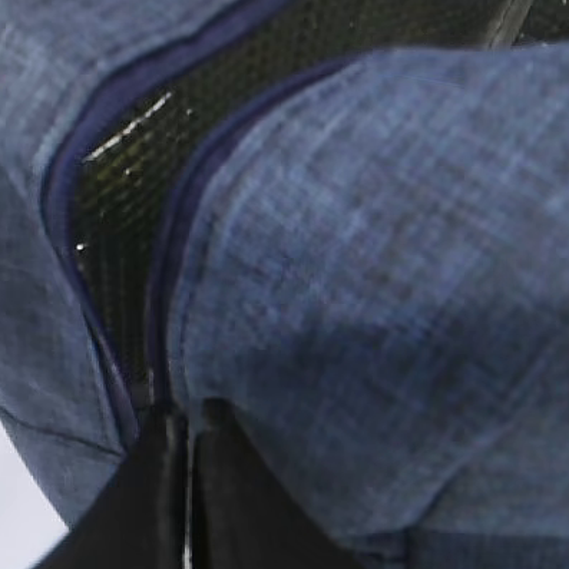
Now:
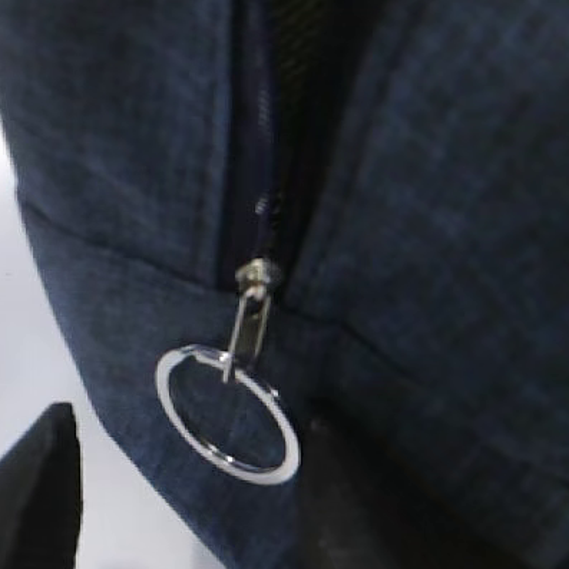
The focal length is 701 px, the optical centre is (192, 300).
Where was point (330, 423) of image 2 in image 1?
on the gripper
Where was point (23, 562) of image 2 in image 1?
on the gripper
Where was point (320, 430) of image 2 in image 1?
on the gripper
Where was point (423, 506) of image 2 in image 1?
on the gripper
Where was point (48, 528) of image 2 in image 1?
on the gripper
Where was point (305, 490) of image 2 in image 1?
on the gripper
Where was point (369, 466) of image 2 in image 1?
on the gripper
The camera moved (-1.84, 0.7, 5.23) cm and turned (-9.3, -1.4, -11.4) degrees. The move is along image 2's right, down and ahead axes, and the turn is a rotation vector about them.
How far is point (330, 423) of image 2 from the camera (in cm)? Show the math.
In image 1: it moves with the camera, so can't triangulate
Depth by eye ≈ 10.8 cm
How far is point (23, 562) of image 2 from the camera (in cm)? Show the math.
In image 1: it moves with the camera, so can't triangulate
Depth by eye ≈ 8.4 cm
